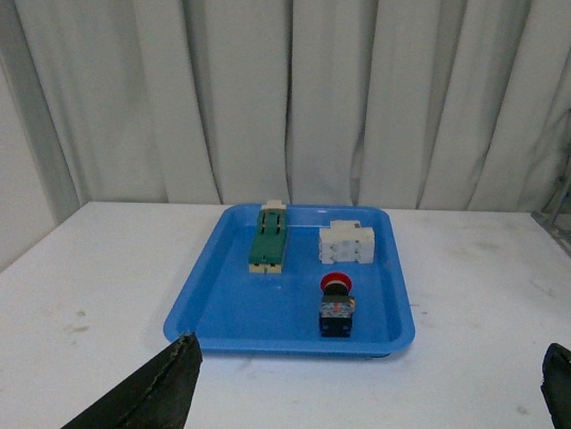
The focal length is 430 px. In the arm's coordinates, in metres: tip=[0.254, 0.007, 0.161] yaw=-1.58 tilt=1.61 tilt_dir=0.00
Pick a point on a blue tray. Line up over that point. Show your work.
Blue tray: at (215, 308)
Where the gripper would land: below the picture
Offset right in the picture ≈ -0.136 m
Offset up in the picture ≈ 0.335 m
Picture right, in the arm's axes = (cos(yaw), sin(yaw)) = (cos(-1.58), sin(-1.58)) = (-0.009, -1.000)
Picture up, in the arm's axes = (-sin(yaw), cos(yaw)) = (1.000, -0.009)
Move = offset right · picture right + offset up · picture up = -0.136 · (-0.009, -1.000) + 0.335 · (1.000, -0.009) = (0.336, 0.133) m
Target = tip + move = (0.254, 0.007) + (0.336, 0.133) = (0.590, 0.140) m
Length of the move = √(0.336² + 0.133²) = 0.361 m
Lined up already (within 0.02 m)? 0.361 ≥ 0.02, so no
